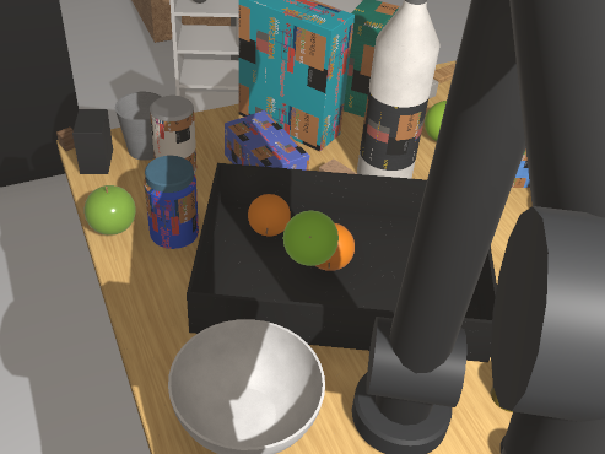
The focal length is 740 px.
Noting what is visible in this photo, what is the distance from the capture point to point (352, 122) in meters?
1.309

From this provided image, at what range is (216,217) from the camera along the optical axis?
1.096m

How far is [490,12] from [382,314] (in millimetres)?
479

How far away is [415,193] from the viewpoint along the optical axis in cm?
109.6

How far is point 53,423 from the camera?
5.580 feet

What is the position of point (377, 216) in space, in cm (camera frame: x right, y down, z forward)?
(11.2, -1.5, 112.8)

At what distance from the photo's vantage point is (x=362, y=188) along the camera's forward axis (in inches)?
43.14

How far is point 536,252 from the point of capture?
0.963 feet

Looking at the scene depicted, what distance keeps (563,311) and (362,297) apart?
0.738m

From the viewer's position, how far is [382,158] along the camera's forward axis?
3.736ft

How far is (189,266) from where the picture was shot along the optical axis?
103.1 centimetres

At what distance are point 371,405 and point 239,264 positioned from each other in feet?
0.970

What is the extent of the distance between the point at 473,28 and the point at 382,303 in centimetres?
55.1

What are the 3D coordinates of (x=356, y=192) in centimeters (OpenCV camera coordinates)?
(7.9, -5.1, 110.1)
